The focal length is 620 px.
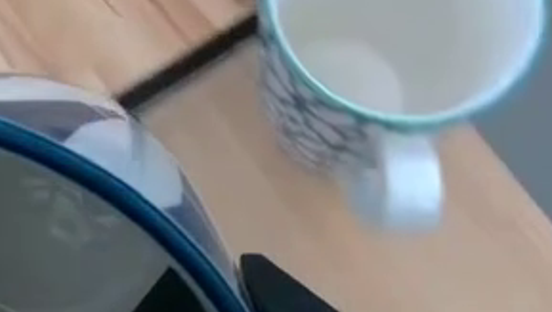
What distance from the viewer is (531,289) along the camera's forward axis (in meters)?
0.44

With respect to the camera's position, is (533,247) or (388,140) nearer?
(388,140)

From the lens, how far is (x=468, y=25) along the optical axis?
22.4 cm

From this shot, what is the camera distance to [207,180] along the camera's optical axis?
0.43 meters

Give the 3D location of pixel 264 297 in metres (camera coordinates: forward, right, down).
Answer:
(0.088, -0.002, 0.020)

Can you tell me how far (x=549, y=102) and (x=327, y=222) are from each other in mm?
1062

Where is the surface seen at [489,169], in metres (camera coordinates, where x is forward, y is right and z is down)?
(0.449, 0.141, 0.009)

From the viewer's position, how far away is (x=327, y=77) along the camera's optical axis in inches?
11.61

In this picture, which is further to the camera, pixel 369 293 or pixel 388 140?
pixel 369 293

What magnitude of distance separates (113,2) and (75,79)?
6.8 centimetres

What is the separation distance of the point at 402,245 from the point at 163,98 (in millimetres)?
195

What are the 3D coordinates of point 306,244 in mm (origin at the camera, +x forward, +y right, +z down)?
(430, 19, 60)

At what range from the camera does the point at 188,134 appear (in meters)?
0.44

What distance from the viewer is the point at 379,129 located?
18.9cm

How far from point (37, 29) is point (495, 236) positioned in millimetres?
358

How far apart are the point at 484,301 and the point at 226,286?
0.39 m

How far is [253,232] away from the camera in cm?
42.8

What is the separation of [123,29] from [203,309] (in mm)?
407

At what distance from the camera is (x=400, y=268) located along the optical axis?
434 millimetres

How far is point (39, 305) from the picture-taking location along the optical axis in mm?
145

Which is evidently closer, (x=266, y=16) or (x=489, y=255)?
(x=266, y=16)
